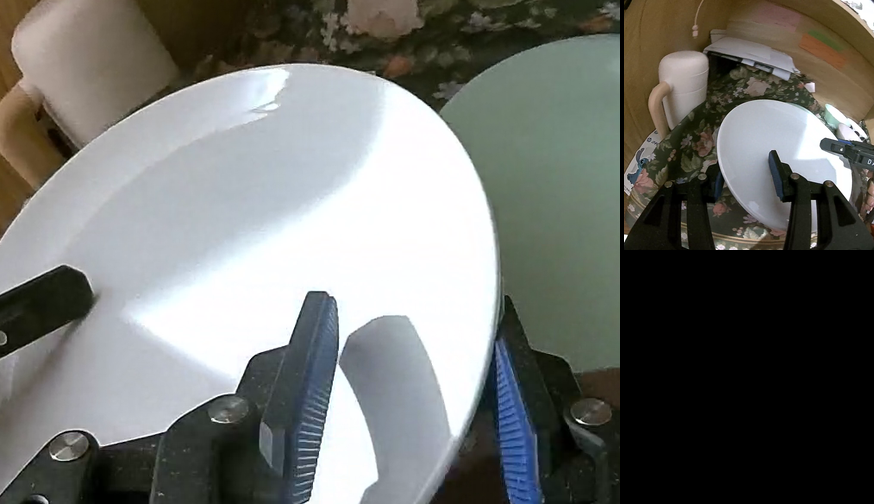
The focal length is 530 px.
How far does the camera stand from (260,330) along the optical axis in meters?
0.142

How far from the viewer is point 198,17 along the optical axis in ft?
1.125

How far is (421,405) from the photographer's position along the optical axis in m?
0.102

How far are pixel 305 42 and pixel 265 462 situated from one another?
296 millimetres

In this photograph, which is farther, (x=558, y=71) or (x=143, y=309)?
(x=558, y=71)

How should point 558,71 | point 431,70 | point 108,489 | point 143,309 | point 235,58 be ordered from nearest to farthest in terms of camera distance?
point 108,489 → point 143,309 → point 558,71 → point 431,70 → point 235,58

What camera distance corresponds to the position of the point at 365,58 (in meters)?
0.305

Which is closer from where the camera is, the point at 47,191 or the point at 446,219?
the point at 446,219

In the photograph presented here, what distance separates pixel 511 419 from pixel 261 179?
104mm

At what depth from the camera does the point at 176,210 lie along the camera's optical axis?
17.6cm

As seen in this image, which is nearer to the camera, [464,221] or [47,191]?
[464,221]

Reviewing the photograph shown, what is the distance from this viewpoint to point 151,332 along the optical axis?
0.161 metres

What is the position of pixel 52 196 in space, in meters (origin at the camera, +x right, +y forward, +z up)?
(-0.106, 0.200, 0.019)

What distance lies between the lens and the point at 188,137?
0.608 feet

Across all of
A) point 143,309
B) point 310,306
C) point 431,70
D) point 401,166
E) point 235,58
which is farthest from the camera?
point 235,58

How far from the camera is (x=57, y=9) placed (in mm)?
239

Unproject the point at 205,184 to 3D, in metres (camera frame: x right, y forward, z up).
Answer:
(-0.035, 0.174, 0.022)

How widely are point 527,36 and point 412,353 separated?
0.208 meters

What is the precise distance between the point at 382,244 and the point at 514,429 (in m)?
0.058

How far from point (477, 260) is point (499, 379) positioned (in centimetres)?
2.6

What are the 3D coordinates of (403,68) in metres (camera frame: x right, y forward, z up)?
(0.053, 0.293, 0.106)

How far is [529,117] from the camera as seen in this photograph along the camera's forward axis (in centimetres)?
23.5

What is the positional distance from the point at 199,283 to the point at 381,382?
0.070 meters
